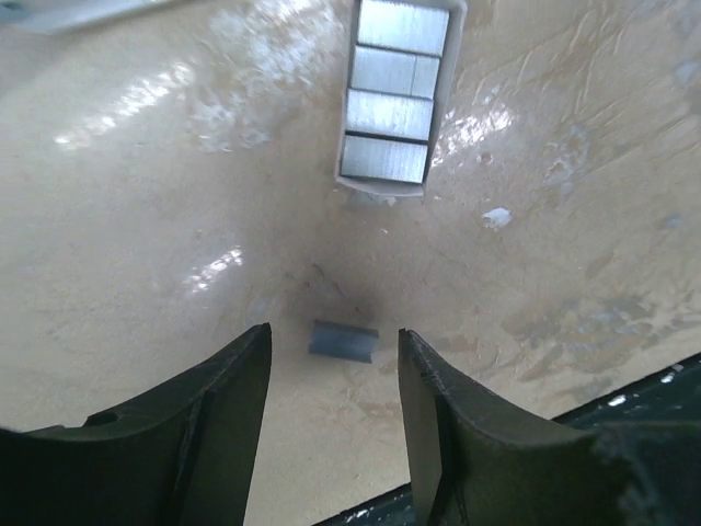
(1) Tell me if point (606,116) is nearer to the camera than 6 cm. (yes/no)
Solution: no
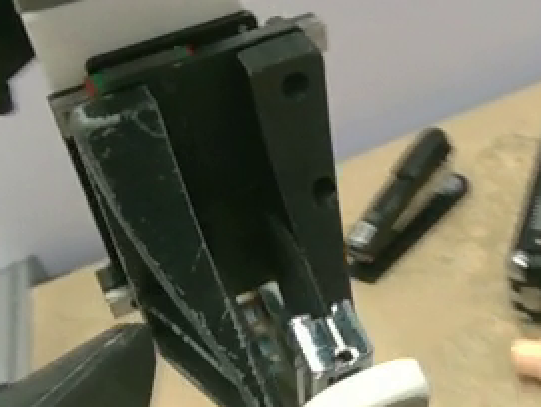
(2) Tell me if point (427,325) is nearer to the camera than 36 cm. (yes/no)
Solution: no
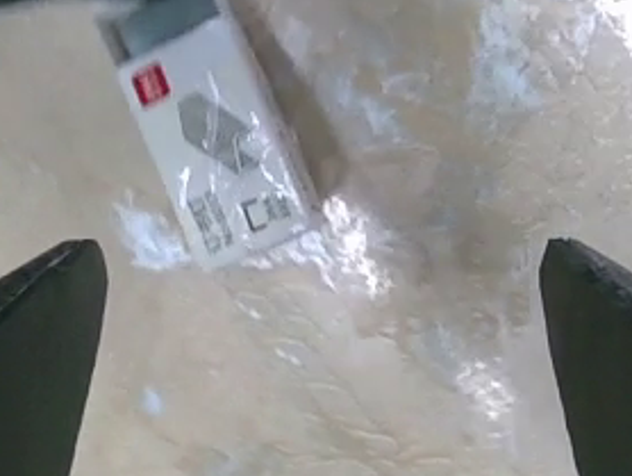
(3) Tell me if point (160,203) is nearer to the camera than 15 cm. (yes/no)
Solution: no
